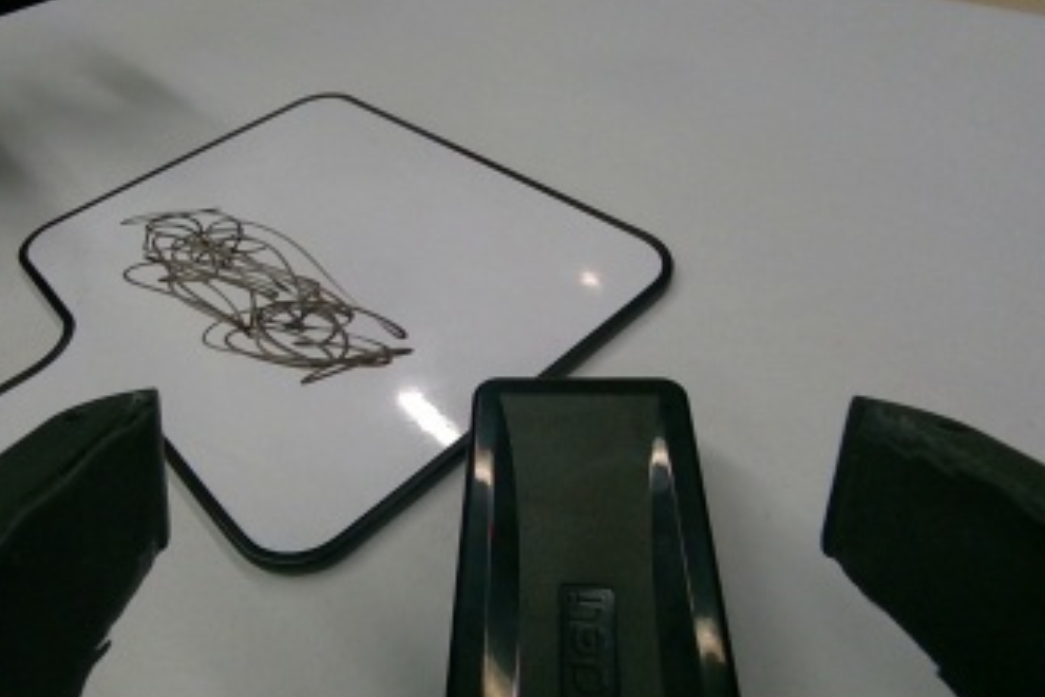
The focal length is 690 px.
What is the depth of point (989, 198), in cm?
21.8
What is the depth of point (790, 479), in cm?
16.2
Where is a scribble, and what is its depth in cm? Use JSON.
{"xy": [251, 293], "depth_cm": 23.3}
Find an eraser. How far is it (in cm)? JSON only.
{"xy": [587, 565], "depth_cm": 12.7}
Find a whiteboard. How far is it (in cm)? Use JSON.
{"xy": [387, 232], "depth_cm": 24.5}
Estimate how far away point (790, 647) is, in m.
0.137
